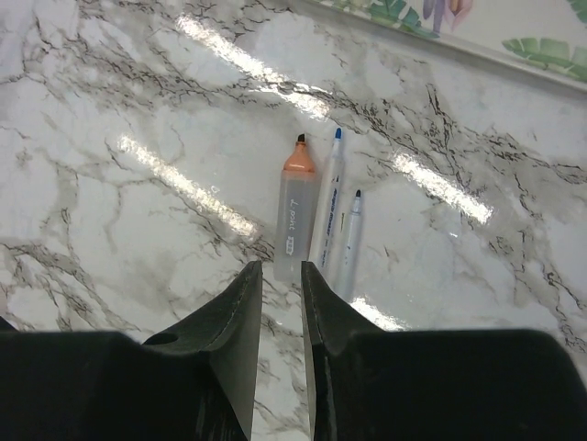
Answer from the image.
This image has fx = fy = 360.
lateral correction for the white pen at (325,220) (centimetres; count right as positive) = +3
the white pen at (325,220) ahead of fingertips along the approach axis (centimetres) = 8
